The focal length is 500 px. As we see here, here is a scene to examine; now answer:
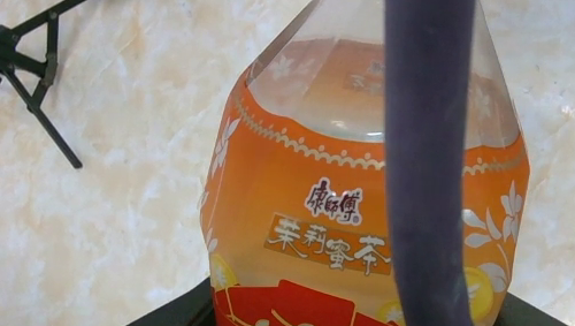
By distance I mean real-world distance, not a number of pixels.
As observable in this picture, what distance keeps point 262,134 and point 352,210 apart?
22 millimetres

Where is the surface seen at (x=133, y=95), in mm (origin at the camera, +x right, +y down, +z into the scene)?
(-140, -62, 482)

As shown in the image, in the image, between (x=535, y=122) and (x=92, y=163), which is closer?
(x=535, y=122)

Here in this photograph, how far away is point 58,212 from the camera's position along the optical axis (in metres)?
0.49

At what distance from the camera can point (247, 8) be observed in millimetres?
445

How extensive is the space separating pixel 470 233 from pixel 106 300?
0.42 metres

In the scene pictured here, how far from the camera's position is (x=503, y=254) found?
8.4 cm

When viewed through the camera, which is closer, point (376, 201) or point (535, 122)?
point (376, 201)

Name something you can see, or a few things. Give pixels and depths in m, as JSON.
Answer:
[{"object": "squat orange bottle", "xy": [311, 232], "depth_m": 0.084}]

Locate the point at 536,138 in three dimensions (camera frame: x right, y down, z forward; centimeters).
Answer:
(16.3, -1.6, 31.1)

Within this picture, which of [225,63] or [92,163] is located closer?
[225,63]

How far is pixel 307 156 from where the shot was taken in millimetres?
86

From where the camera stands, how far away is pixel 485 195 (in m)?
0.08

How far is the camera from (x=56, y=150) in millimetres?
510

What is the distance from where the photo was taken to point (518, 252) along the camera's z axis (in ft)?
0.98

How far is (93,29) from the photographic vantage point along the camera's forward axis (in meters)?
0.53

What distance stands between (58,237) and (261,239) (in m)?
0.45
